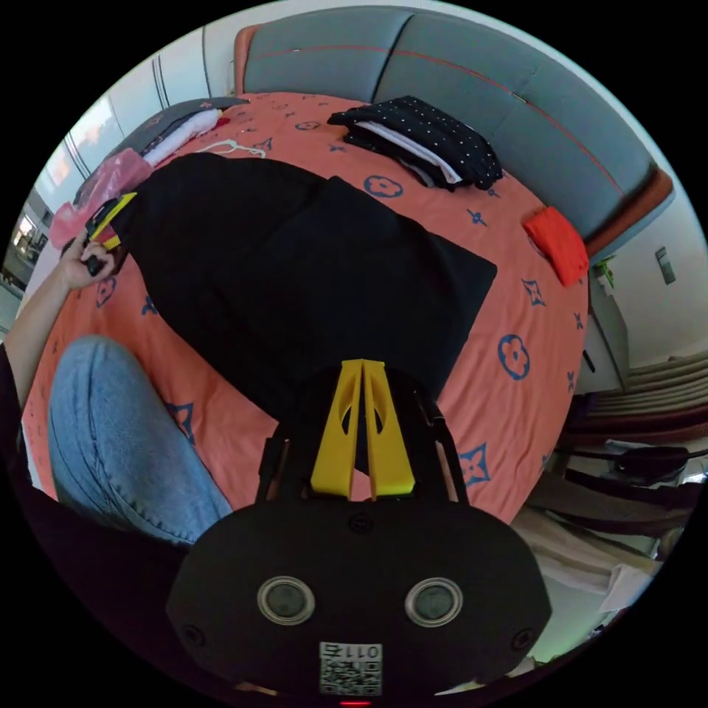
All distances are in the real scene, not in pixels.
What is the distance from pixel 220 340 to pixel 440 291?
27.5cm

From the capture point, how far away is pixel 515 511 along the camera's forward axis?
8.47 inches

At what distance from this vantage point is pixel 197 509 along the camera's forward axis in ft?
0.52

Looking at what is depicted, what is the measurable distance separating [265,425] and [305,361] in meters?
0.09

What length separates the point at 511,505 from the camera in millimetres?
217

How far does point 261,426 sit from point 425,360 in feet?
0.65

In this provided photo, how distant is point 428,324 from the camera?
0.23 meters

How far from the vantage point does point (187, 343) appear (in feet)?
0.71

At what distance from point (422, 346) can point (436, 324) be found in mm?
34

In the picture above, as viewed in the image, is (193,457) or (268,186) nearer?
(193,457)

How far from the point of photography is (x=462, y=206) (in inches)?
12.53

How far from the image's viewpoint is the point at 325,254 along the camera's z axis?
237mm

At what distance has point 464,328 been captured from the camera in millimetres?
238

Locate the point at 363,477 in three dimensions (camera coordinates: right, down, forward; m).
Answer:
(0.009, 0.132, 0.212)

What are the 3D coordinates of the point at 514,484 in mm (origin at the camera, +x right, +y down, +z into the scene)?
(240, 187, 223)

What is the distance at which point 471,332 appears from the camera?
0.26m

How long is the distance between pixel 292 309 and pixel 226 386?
11.9 cm

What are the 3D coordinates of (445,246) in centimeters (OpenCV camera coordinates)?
(12.4, -15.7, 24.8)

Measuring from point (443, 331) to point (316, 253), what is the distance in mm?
183
